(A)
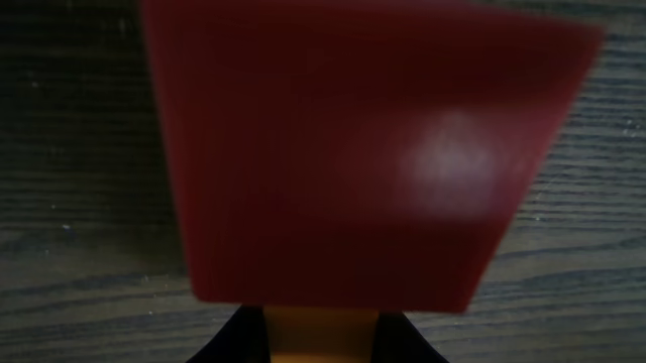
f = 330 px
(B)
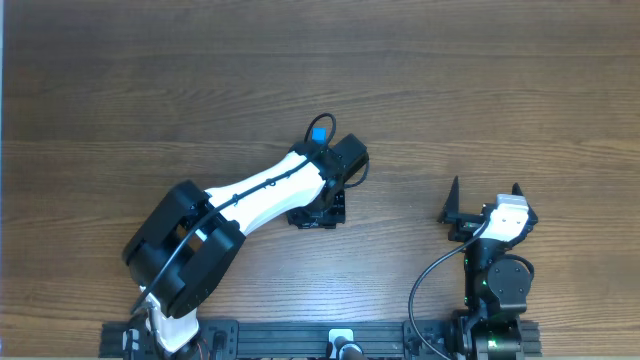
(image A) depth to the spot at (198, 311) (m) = 0.113
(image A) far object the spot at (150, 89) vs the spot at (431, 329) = spot at (431, 329)
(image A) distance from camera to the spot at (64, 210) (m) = 0.089
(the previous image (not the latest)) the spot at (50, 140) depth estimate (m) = 0.078
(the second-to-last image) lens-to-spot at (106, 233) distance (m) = 0.094
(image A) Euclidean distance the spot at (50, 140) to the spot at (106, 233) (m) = 0.030
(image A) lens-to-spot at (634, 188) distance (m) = 0.087
